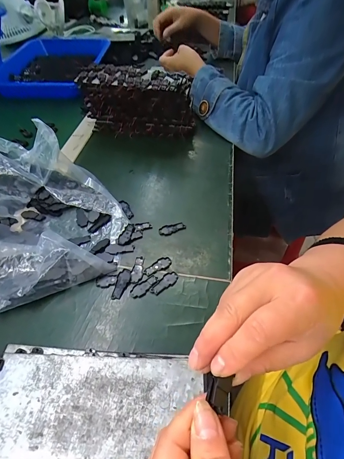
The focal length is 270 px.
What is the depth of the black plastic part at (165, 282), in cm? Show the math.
Endpoints: (176, 273), (154, 294)
Actual size ~ 3.8 cm
Size in pixels = sqrt((176 - 154)**2 + (294 - 273)**2) = 30 px
Distance = focal length * actual size / size in pixels = 270 * 3.8 / 30 = 34.2 cm
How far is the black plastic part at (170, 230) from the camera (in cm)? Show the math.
Endpoints: (158, 232), (186, 226)
Actual size ~ 4.1 cm
Size in pixels = sqrt((186 - 158)**2 + (232 - 226)**2) = 29 px
Distance = focal length * actual size / size in pixels = 270 * 4.1 / 29 = 38.2 cm
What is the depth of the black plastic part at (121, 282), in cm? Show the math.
Endpoints: (126, 269), (117, 299)
Actual size ~ 4.0 cm
Size in pixels = sqrt((126 - 117)**2 + (299 - 269)**2) = 31 px
Distance = focal length * actual size / size in pixels = 270 * 4.0 / 31 = 34.8 cm
